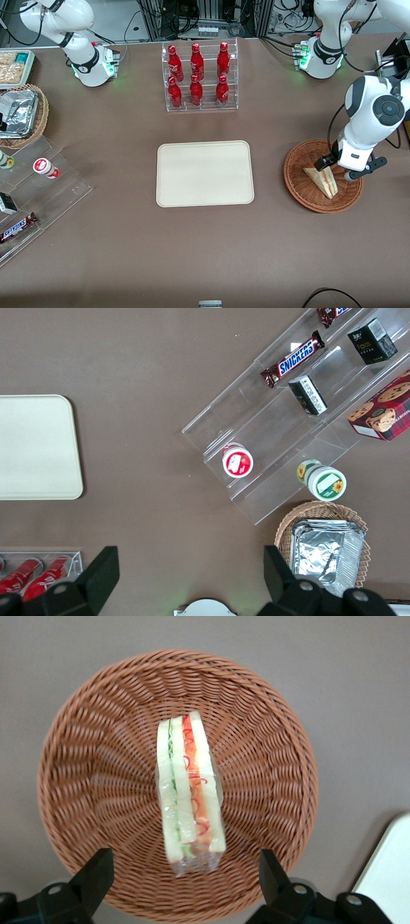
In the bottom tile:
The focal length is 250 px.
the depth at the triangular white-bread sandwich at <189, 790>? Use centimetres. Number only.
20.6
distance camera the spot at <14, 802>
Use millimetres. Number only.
313
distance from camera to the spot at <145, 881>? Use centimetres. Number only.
30.2
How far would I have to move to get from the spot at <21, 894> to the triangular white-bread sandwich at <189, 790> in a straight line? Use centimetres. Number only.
30.5
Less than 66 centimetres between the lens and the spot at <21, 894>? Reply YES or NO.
YES
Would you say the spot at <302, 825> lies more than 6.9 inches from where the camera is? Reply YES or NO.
YES
